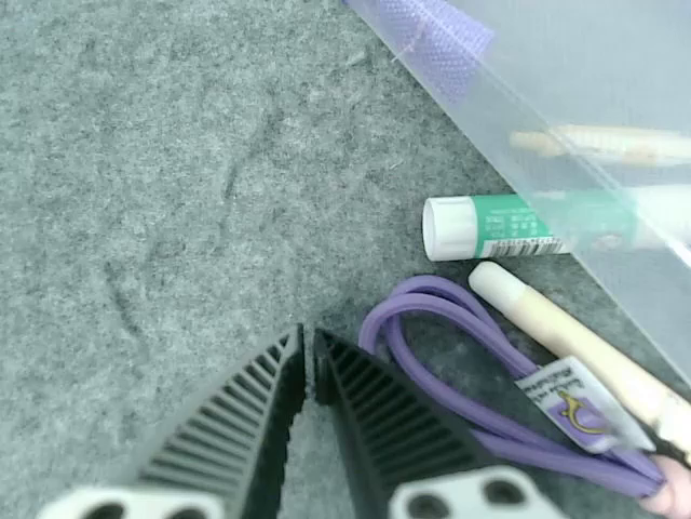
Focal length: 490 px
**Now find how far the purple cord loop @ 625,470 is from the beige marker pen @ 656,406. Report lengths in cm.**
2.0 cm

